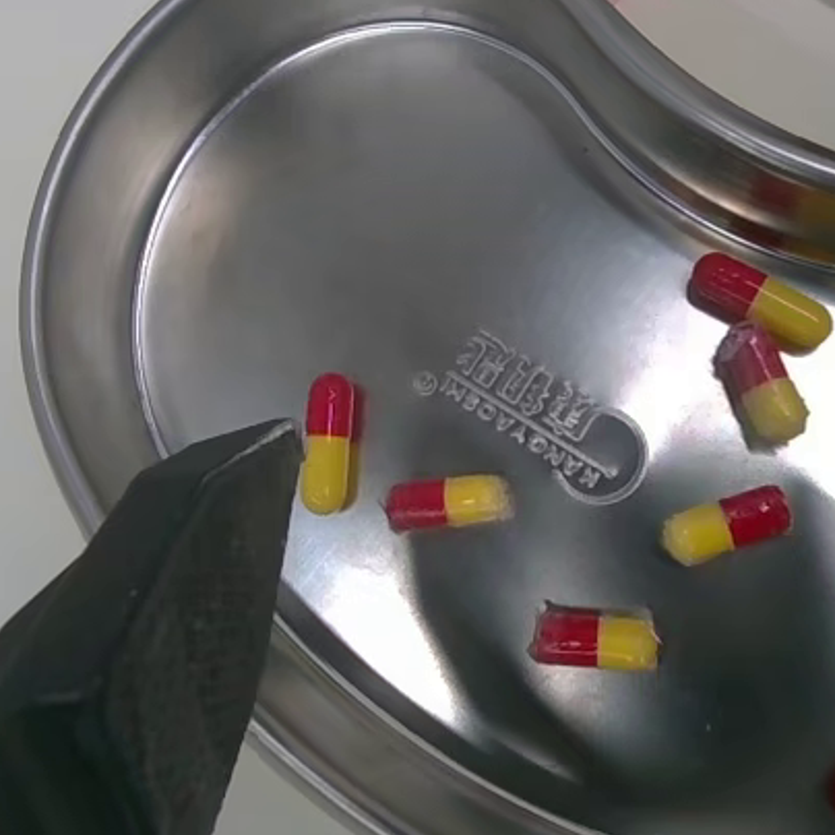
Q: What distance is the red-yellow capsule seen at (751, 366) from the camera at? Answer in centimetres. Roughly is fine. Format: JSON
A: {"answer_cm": 12}
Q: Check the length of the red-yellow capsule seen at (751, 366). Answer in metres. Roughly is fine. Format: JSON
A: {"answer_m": 0.02}
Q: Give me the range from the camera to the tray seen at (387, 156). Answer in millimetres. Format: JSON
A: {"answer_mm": 145}
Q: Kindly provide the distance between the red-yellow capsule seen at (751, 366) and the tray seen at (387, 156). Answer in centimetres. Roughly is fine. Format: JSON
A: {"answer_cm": 7}
